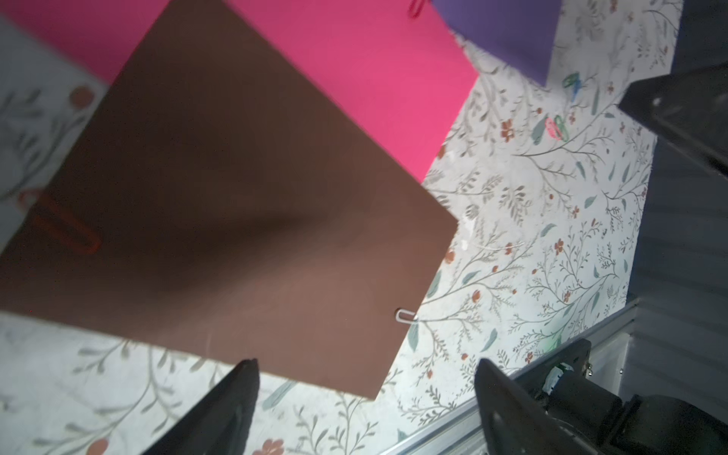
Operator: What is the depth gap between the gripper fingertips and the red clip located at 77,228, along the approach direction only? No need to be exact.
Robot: 3 cm
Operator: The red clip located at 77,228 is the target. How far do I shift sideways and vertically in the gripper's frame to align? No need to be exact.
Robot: left by 12 cm, up by 4 cm
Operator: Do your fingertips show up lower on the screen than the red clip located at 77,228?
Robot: yes
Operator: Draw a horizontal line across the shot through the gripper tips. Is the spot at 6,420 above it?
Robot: no
